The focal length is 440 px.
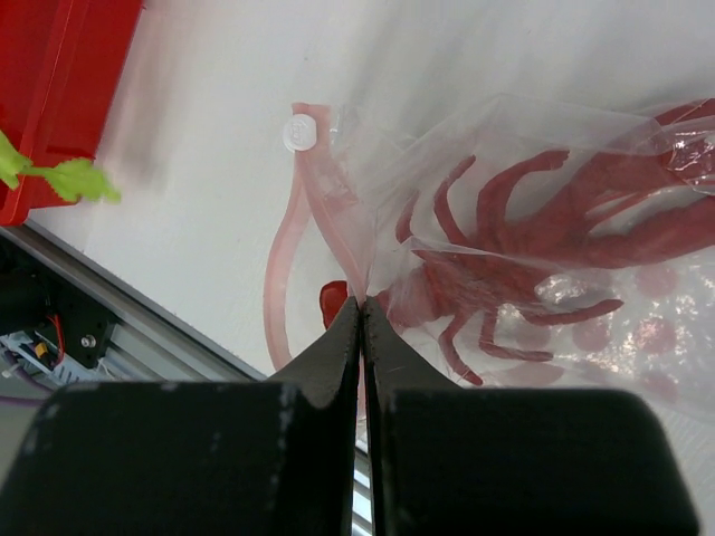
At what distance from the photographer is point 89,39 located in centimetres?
35.2

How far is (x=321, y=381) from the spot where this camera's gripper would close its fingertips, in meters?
0.074

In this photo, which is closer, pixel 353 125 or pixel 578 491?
pixel 578 491

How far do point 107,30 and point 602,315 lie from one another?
0.459m

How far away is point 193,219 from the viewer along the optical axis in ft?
1.369

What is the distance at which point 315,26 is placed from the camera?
14.19 inches

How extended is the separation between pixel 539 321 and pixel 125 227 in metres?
0.402

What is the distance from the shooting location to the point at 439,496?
2.6 cm

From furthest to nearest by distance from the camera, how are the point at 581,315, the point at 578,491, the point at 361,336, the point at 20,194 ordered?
the point at 20,194, the point at 581,315, the point at 361,336, the point at 578,491

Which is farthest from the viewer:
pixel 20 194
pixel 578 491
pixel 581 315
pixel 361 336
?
pixel 20 194

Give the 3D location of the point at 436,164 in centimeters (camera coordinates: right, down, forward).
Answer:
(6.4, -7.4, 33.7)

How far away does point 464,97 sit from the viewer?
1.095 ft

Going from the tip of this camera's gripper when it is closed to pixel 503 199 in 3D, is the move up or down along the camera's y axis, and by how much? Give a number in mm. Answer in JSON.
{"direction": "up", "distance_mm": 61}

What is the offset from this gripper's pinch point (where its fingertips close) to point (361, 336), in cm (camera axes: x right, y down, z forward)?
(0.3, 0.4, -3.7)

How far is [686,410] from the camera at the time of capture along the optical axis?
11.74 inches

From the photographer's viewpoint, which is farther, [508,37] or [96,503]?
[508,37]

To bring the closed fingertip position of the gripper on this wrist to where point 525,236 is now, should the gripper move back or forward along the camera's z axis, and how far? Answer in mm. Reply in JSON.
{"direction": "forward", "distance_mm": 162}

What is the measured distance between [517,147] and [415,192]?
0.274ft

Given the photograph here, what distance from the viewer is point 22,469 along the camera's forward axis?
27mm

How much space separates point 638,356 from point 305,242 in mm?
280

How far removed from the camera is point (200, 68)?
39.3 cm

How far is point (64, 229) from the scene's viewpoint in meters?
0.462

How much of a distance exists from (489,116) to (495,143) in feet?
0.070

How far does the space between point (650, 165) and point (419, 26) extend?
20.0cm

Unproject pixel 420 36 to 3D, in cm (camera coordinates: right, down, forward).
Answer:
(5.3, -17.6, 33.9)

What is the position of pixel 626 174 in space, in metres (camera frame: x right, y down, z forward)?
(0.188, -0.057, 0.289)

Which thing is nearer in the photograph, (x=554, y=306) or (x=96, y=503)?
(x=96, y=503)
